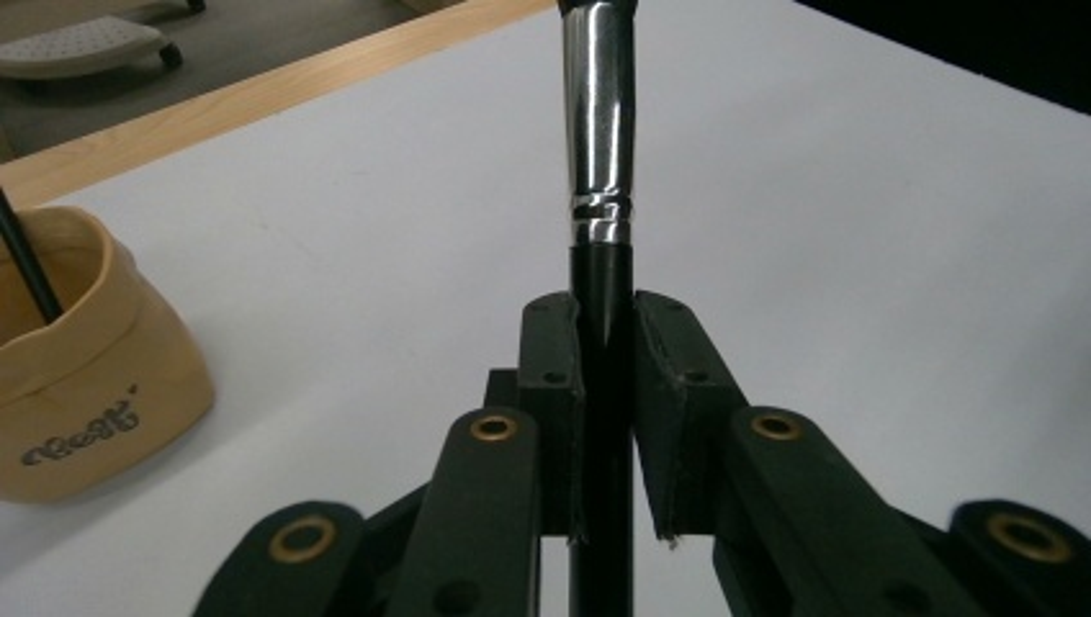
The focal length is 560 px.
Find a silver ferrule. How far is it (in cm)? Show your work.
Position in the image: (600, 93)
Edges: (566, 124), (633, 122)
Span in pixels = sqrt((633 - 566)**2 + (124 - 122)**2) = 67 px
Physical span ~ 1.1 cm
Depth = focal length * physical span / span in pixels = 560 * 1.1 / 67 = 9.2 cm
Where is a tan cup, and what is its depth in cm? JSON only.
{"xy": [104, 374], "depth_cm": 18.3}
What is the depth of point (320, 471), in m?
0.215
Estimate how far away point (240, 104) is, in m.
0.405
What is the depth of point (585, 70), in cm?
8.9
